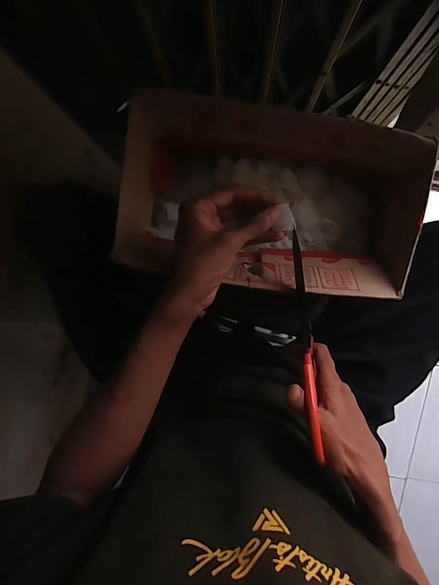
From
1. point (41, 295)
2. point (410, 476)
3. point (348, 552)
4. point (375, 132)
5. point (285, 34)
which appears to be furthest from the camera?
point (410, 476)

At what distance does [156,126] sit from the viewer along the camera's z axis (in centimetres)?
38.0

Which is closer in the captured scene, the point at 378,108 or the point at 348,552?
the point at 348,552

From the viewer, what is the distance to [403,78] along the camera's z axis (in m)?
0.58

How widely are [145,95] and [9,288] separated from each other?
364 millimetres

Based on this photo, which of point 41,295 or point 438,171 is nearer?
point 41,295

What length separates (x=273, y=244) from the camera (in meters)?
0.43

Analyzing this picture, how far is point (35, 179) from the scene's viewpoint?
55.0 cm

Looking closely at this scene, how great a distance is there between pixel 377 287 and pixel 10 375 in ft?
1.84

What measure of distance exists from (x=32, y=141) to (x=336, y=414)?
552 millimetres

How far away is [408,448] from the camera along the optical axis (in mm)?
1019

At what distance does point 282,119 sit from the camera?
1.192 ft

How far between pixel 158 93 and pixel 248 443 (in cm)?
35.7

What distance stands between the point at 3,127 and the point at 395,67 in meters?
0.59

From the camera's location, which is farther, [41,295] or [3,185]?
[41,295]

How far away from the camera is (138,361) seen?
308 mm

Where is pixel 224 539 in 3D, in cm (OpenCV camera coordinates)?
(0.4, 16.7, 21.7)

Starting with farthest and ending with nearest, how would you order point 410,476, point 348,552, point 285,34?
1. point 410,476
2. point 285,34
3. point 348,552

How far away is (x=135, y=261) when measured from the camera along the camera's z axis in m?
0.38

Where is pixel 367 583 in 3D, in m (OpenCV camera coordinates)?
(0.101, 0.198, 0.208)

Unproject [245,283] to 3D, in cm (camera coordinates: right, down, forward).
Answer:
(2.9, -0.7, 35.5)

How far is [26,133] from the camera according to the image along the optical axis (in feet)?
1.69

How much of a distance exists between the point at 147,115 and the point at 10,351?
16.71 inches
